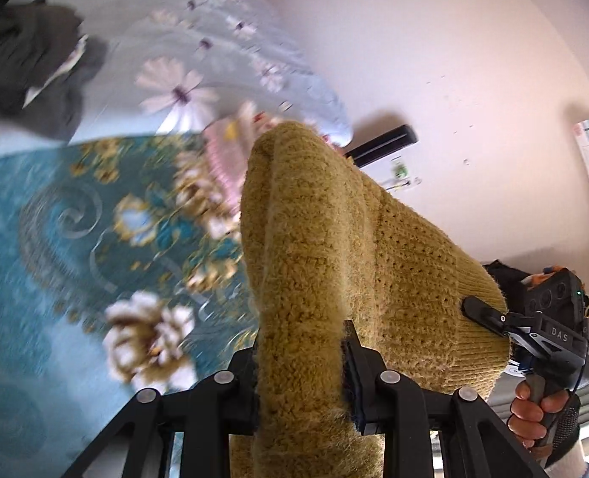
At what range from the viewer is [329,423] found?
0.244 feet

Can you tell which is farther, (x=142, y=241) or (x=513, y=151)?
(x=513, y=151)

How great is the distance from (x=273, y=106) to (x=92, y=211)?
22.43 inches

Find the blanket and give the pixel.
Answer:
[44,300]

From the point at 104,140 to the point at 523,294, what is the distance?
1.985 metres

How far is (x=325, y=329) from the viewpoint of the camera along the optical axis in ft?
0.294

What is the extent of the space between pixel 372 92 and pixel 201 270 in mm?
1746

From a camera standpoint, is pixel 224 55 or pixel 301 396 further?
pixel 224 55

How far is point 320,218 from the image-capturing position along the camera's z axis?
106 millimetres

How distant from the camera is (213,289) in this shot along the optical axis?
43.8cm

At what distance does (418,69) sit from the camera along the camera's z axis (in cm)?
136.8

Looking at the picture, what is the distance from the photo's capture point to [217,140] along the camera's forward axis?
0.500 m

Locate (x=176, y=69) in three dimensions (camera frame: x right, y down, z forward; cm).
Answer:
(-26.1, -38.0, 44.6)

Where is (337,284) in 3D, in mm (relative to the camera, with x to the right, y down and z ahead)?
(17, 18, 101)

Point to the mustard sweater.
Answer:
(341, 257)

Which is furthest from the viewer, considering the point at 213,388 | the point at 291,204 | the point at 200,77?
the point at 200,77

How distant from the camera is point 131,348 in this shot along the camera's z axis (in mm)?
300

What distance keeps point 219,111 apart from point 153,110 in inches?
6.40

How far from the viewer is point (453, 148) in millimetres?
1495
